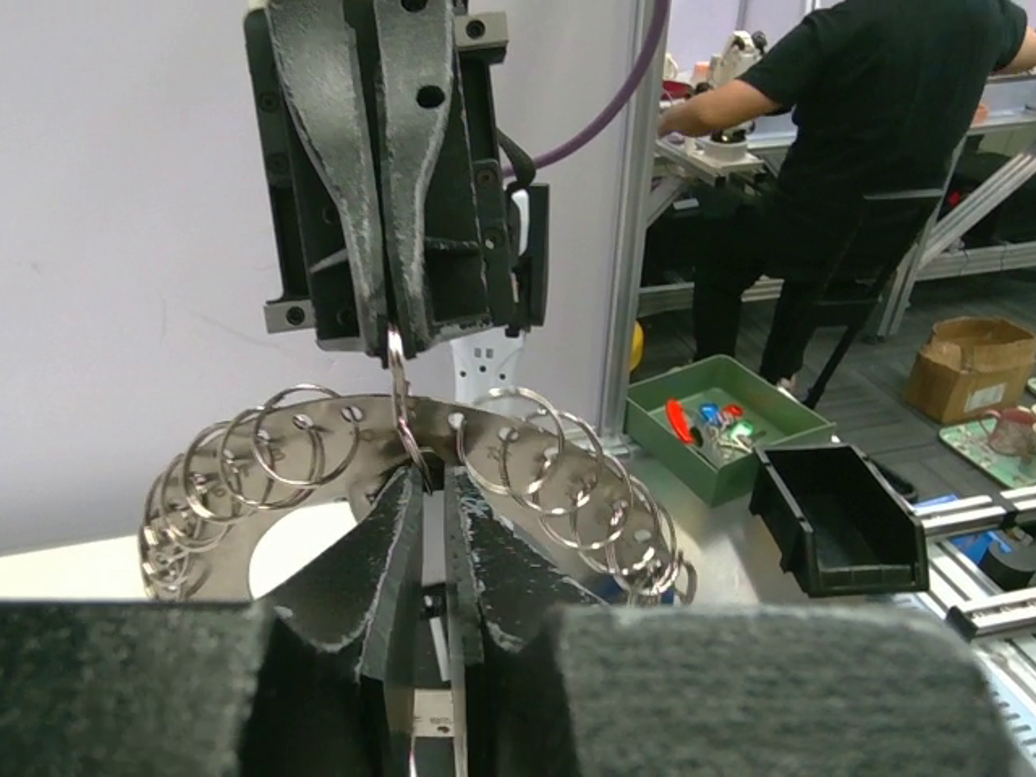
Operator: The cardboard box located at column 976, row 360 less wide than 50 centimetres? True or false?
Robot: True
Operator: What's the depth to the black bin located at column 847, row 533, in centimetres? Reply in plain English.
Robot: The depth of the black bin located at column 847, row 533 is 78.8 centimetres.
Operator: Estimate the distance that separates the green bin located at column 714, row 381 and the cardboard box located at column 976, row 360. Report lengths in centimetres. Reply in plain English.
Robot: Taking depth into account, the green bin located at column 714, row 381 and the cardboard box located at column 976, row 360 are 173.6 centimetres apart.
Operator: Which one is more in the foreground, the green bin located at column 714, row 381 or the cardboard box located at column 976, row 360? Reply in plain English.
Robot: In the depth comparison of the green bin located at column 714, row 381 and the cardboard box located at column 976, row 360, the closer one is the green bin.
